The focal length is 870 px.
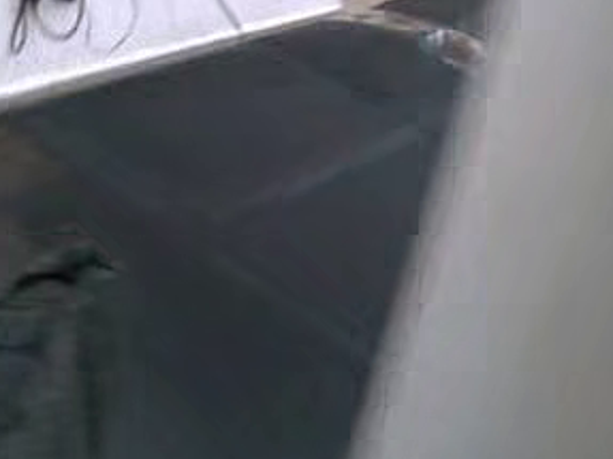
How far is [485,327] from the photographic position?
61mm

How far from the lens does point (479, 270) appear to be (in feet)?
0.199

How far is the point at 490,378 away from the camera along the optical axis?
0.201 feet

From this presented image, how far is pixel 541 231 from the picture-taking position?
0.188 feet

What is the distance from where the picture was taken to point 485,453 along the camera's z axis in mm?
62

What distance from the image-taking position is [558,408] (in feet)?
0.192
